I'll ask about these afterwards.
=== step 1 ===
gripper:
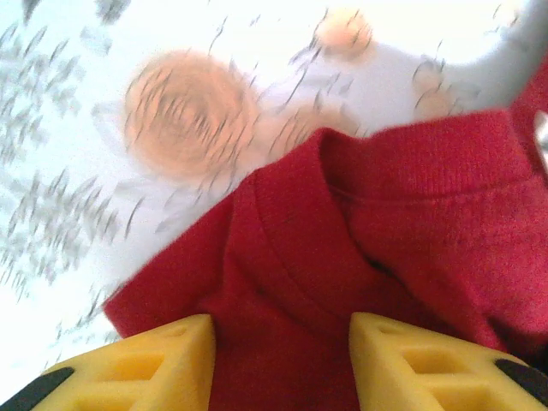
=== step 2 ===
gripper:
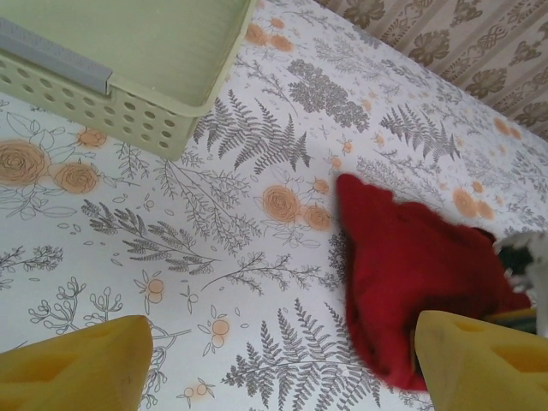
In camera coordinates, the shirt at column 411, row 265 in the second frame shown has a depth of 0.310 m.
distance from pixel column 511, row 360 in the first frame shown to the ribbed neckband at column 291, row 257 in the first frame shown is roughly 0.052 m
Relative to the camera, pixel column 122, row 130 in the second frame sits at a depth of 0.267 m.
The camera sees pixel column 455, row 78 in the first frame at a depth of 0.113 m.
